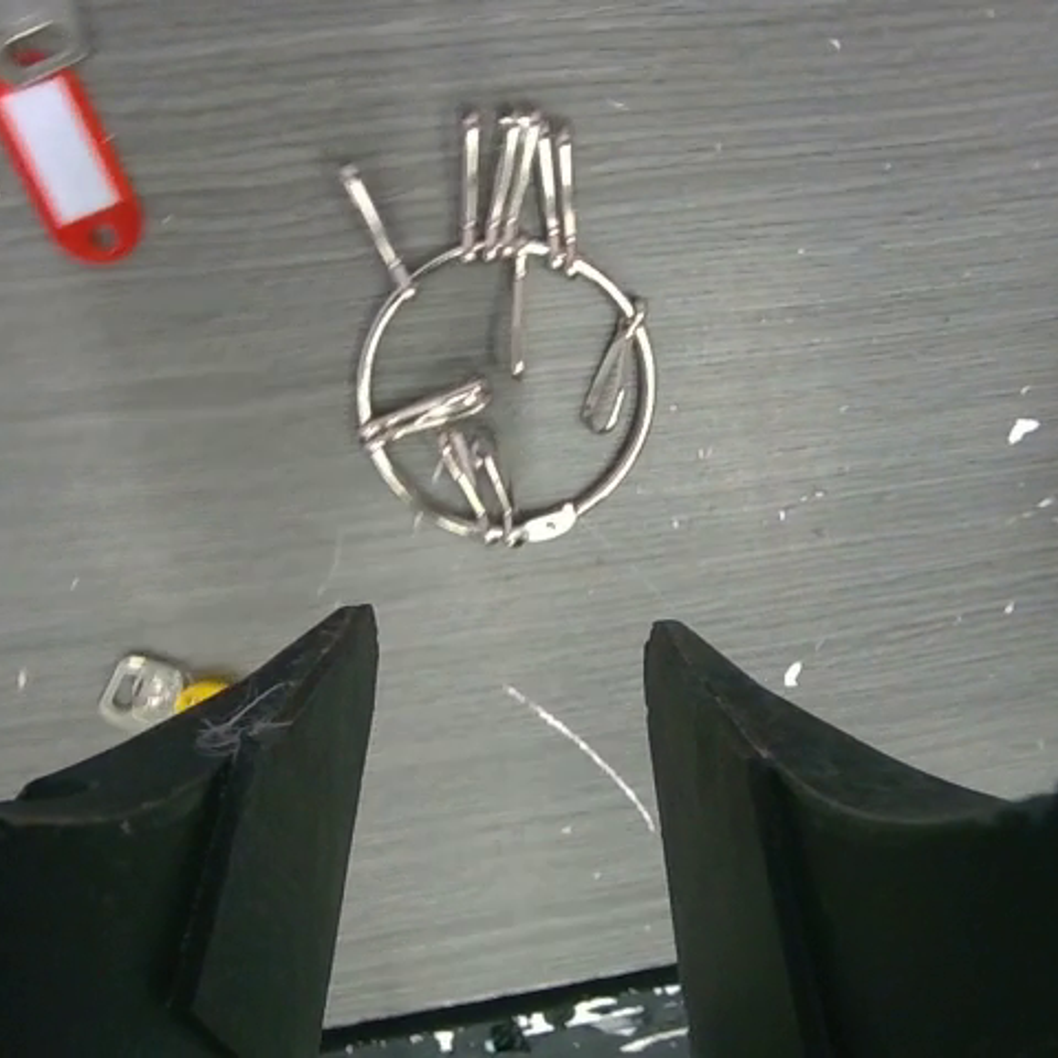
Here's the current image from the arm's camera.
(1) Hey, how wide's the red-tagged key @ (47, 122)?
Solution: roughly 0.023 m
